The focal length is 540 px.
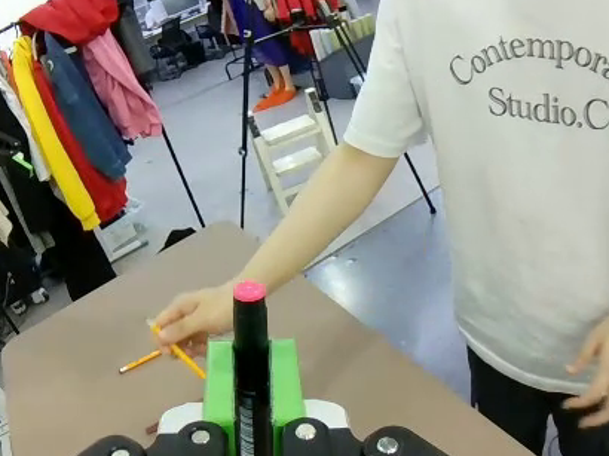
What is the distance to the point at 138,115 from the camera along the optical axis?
2111 millimetres

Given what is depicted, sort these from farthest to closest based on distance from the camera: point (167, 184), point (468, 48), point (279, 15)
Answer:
point (279, 15)
point (167, 184)
point (468, 48)

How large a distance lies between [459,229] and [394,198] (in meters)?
2.307

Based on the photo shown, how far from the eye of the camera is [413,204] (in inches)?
112.75

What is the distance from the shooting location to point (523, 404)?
875 mm

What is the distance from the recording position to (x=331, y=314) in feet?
2.838

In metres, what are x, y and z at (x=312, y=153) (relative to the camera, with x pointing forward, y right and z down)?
(3.302, 0.054, -0.455)

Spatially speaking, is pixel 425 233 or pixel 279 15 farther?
pixel 279 15

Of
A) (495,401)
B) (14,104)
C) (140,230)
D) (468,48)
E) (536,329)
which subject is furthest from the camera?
(140,230)

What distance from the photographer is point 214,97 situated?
18.589 ft

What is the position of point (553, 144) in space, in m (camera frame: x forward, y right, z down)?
(0.496, 0.248, -0.081)

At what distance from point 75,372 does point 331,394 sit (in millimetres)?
499

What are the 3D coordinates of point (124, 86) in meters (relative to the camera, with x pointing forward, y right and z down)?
(2.021, -0.711, -0.566)

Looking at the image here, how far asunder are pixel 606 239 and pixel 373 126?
31.6 centimetres

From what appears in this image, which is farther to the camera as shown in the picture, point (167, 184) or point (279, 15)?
point (279, 15)

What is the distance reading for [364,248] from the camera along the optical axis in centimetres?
265.5

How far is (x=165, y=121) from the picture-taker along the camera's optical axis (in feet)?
17.829

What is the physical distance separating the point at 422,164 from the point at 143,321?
248.1 centimetres

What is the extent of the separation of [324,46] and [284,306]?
3766 mm

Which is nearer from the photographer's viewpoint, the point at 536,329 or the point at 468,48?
the point at 468,48

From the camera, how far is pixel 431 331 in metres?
2.074

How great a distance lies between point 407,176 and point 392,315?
1.152 metres

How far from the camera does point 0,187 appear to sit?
193.6 cm
